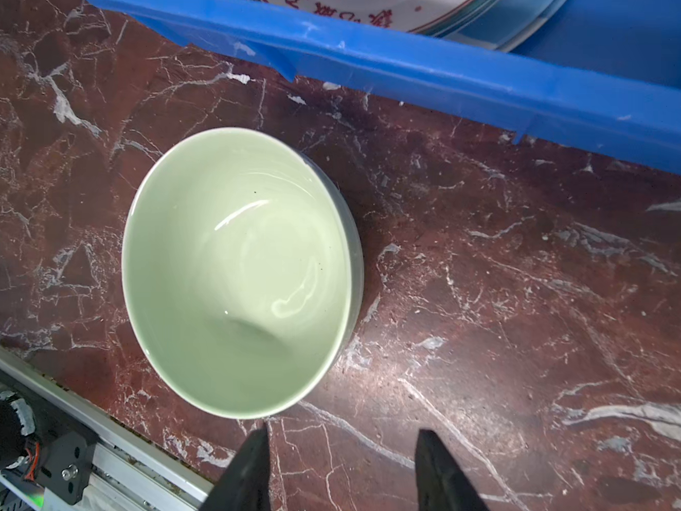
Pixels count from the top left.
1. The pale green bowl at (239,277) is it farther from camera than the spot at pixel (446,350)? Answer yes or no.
Yes
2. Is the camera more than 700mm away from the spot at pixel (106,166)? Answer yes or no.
No
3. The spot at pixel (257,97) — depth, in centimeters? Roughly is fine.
Approx. 27cm
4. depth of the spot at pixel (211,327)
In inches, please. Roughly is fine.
Approx. 10in
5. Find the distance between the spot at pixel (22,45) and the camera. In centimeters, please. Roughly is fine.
Approx. 34cm
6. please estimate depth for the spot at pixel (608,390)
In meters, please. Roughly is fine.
Approx. 0.20m
